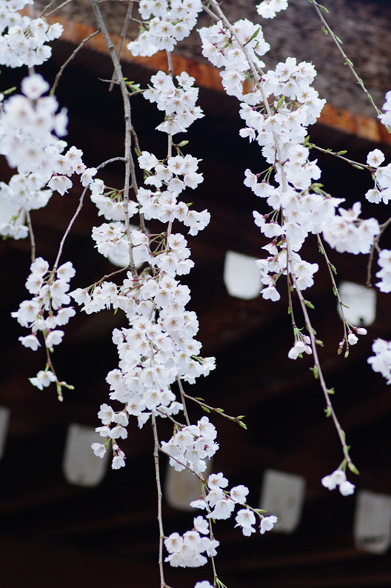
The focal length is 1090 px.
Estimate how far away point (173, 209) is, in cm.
153.4
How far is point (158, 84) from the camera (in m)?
1.566
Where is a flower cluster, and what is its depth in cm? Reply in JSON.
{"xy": [46, 309], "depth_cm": 142.5}
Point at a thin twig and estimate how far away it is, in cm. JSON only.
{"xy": [320, 371], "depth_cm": 130.7}
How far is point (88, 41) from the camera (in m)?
1.702
